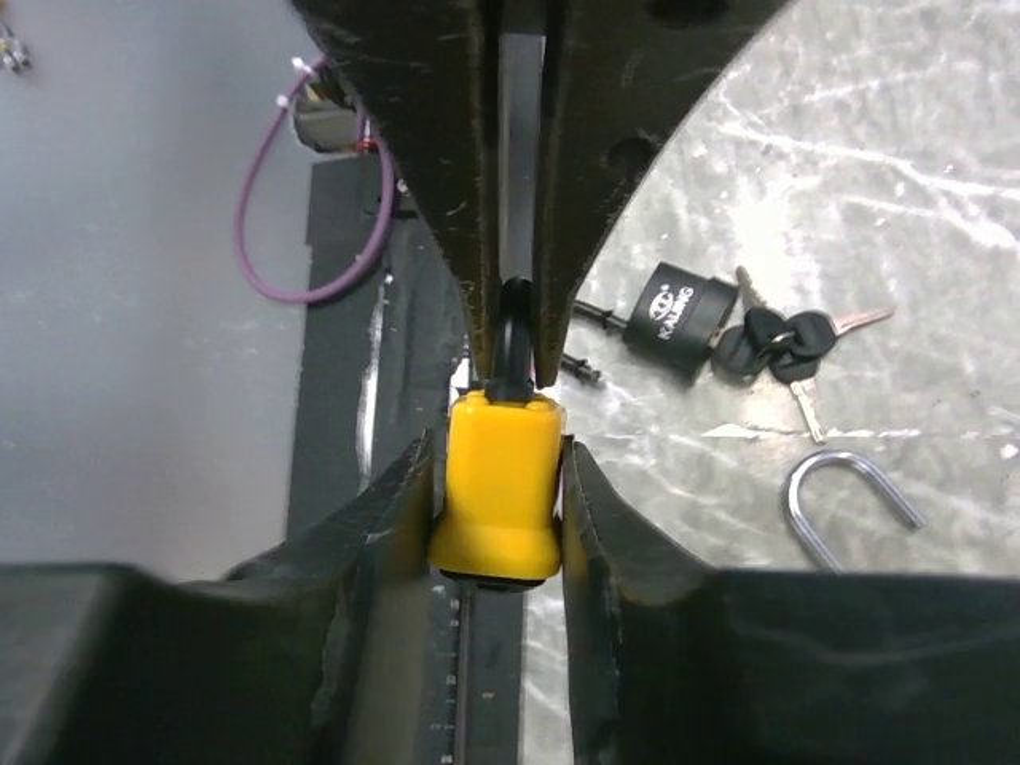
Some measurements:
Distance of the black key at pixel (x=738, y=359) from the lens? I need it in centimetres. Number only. 34.7
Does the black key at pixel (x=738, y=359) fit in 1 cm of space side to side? no
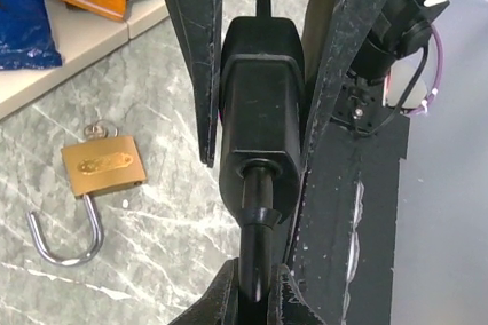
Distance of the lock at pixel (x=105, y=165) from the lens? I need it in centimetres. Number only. 41.9
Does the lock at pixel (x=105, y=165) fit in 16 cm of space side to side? yes
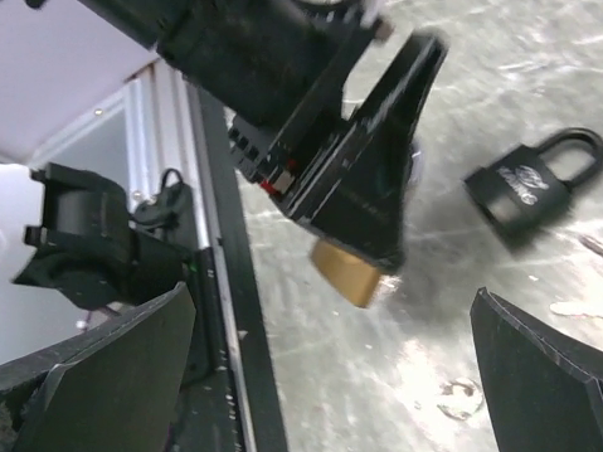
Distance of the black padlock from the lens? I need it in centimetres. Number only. 31.8
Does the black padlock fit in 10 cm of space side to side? yes
